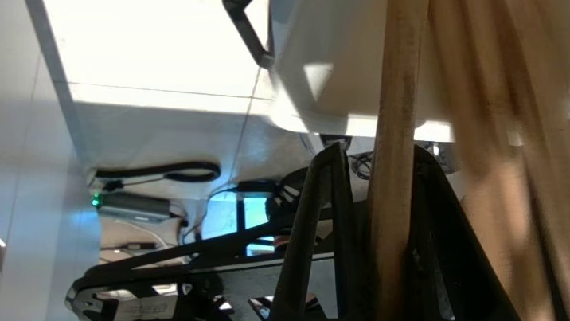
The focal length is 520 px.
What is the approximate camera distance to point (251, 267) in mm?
366

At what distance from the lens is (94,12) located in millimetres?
902

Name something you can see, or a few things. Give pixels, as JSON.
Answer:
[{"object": "chopsticks", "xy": [397, 131]}]

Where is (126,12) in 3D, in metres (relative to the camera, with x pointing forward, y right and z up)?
(0.910, -0.269, 0.251)

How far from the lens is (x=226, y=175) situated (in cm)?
139.6

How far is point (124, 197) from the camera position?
141.3 centimetres

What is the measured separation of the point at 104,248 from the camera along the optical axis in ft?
5.39

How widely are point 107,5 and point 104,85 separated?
0.21 meters

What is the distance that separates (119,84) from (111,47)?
105mm

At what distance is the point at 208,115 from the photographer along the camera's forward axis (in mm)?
1172

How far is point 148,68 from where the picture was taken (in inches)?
40.76

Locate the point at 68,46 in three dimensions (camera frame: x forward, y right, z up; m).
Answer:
(0.967, -0.389, 0.204)

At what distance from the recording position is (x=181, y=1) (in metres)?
0.90

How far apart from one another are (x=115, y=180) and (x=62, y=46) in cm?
47.6
